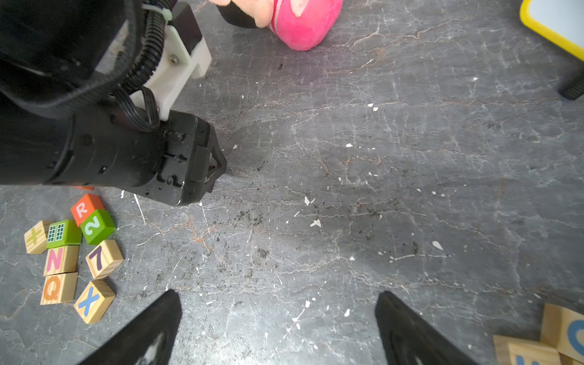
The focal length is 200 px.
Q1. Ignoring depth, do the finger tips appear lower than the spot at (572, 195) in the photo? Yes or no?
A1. Yes.

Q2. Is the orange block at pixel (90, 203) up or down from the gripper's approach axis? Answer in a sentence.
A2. Move the gripper down.

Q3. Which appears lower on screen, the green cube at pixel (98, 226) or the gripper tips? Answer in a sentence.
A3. In the image, the gripper tips appear lower than the green cube at pixel (98, 226).

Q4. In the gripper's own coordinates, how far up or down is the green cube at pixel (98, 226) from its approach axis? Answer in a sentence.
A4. Go 0.068 metres down.

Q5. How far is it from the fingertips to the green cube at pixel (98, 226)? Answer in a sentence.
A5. Distance is 0.271 metres.

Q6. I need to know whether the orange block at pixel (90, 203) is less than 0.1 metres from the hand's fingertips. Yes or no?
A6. No.

